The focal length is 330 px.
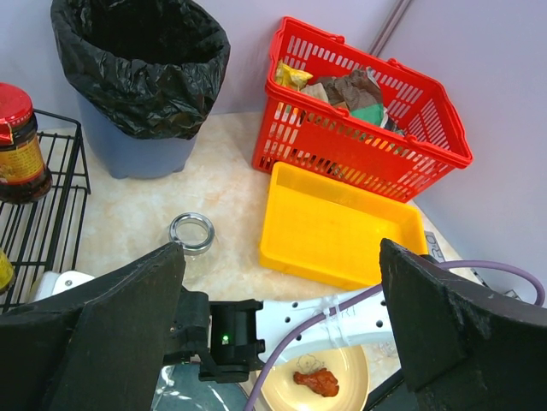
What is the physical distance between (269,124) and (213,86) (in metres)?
0.184

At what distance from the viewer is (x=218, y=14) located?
0.689 meters

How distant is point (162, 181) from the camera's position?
26.75 inches

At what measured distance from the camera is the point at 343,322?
1.113 ft

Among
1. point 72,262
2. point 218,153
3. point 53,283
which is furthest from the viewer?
point 218,153

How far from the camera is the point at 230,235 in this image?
25.86 inches

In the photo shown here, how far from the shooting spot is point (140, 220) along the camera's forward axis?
611mm

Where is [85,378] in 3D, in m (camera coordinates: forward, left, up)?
(0.076, 0.044, -0.039)

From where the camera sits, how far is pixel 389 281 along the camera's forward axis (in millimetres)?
133

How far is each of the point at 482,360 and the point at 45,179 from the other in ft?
1.590

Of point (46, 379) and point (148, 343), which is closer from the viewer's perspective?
point (46, 379)

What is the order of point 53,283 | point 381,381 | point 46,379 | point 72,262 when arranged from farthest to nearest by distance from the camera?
point 381,381 → point 72,262 → point 53,283 → point 46,379

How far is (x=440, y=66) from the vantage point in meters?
0.850

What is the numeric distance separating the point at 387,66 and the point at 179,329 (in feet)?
2.588

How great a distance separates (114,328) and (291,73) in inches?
33.22

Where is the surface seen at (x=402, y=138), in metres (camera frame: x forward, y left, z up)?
(0.634, -0.239, 0.129)

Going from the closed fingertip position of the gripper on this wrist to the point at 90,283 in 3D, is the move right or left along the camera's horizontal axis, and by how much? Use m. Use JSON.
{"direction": "left", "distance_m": 0.055}

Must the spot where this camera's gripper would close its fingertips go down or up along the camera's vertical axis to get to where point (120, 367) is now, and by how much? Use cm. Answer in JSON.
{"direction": "down", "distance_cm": 2.6}

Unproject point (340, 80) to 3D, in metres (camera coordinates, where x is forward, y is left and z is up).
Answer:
(0.764, -0.144, 0.289)

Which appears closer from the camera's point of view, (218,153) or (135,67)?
(135,67)

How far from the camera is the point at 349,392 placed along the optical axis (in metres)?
0.540

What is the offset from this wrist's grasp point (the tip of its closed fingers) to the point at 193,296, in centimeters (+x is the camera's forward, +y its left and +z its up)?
(17.2, 8.2, -6.8)

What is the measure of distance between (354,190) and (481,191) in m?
0.343

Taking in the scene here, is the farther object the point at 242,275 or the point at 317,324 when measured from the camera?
the point at 242,275

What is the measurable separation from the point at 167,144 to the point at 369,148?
391 millimetres

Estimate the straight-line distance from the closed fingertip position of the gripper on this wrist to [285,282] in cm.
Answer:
50.2

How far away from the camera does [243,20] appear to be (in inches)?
28.58
